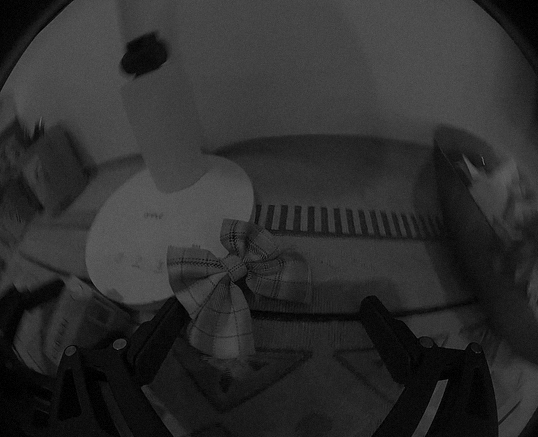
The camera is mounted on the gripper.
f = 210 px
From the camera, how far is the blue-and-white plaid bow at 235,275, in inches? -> 4.2 inches.
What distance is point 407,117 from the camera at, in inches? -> 6.8 inches.
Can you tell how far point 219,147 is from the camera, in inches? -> 8.0 inches.
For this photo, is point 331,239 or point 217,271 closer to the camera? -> Point 217,271.
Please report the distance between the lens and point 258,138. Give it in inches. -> 8.2 inches.
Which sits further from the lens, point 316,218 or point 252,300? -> Point 316,218.
